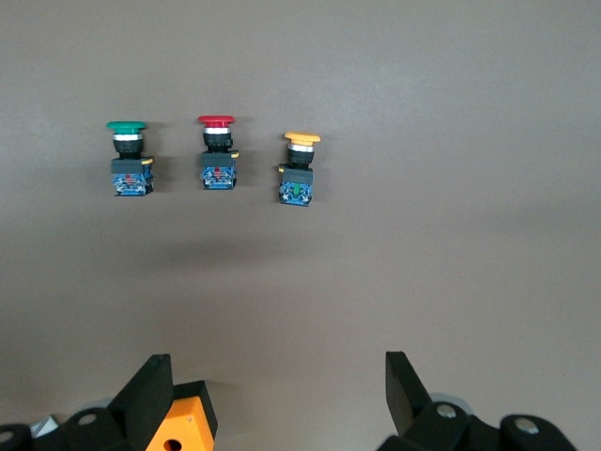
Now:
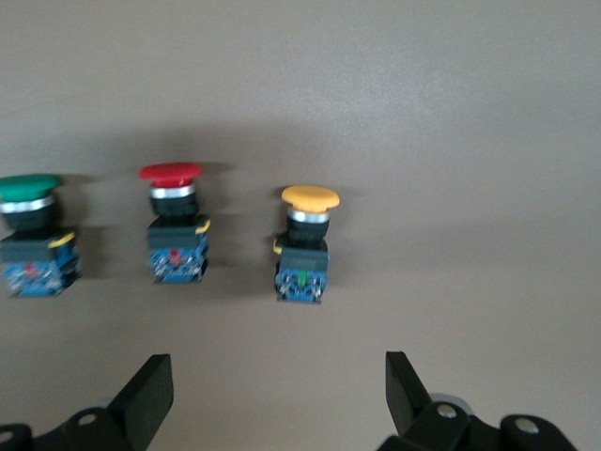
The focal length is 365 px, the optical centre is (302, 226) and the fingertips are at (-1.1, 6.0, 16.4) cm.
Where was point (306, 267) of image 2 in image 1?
[299, 181]
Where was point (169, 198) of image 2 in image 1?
[215, 134]
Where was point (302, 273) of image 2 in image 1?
[297, 186]
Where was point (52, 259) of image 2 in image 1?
[141, 172]
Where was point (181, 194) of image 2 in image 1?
[223, 132]
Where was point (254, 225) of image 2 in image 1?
[267, 158]
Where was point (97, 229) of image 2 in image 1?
[166, 158]
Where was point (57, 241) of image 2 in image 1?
[145, 161]
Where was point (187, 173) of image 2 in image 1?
[226, 119]
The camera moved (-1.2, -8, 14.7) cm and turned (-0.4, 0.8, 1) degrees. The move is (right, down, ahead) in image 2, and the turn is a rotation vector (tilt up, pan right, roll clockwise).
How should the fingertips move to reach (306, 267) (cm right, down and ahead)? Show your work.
Same point in image 1: (299, 181)
Lens distortion: small
Corrected for the turn = (299, 181) rotated by (0.4, -0.8, -1) degrees = (293, 179)
Disparity in y = 179 - 267 = -88 px
Pixels from centre = 179 - 226 = -47 px
Depth = (focal length * move down - pixels from centre * move ahead) / disparity = (365 * (-8) - (-47) * 14.7) / (-88) = (-2920 - (-690.9)) / (-88) = -2229.1 / (-88) = 25.3 cm
Right of the camera = (x - centre x) * depth / focal length = (306 - 302) * 25.3 / 365 = 0.3 cm
Down from the camera = (y - centre y) * depth / focal length = (267 - 226) * 25.3 / 365 = 2.8 cm
Offset = (right, down, depth) - fingertips = (0.3, 2.8, 25.3) - (-1.1, 6.0, 16.4) = (1.4, -3.2, 8.9) cm
Between the fingers? no
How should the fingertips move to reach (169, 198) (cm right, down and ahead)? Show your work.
Same point in image 1: (215, 134)
Lens distortion: small
Corrected for the turn = (215, 134) rotated by (0.4, -0.8, -1) degrees = (208, 133)
Disparity in y = 133 - 198 = -65 px
Pixels from centre = 133 - 226 = -93 px
Depth = (focal length * move down - pixels from centre * move ahead) / disparity = (365 * (-8) - (-93) * 14.7) / (-65) = (-2920 - (-1367.1)) / (-65) = -1552.9 / (-65) = 23.9 cm
Right of the camera = (x - centre x) * depth / focal length = (169 - 302) * 23.9 / 365 = -8.7 cm
Down from the camera = (y - centre y) * depth / focal length = (198 - 226) * 23.9 / 365 = -1.8 cm
Offset = (right, down, depth) - fingertips = (-8.7, -1.8, 23.9) - (-1.1, 6.0, 16.4) = (-7.6, -7.8, 7.5) cm
Between the fingers? no
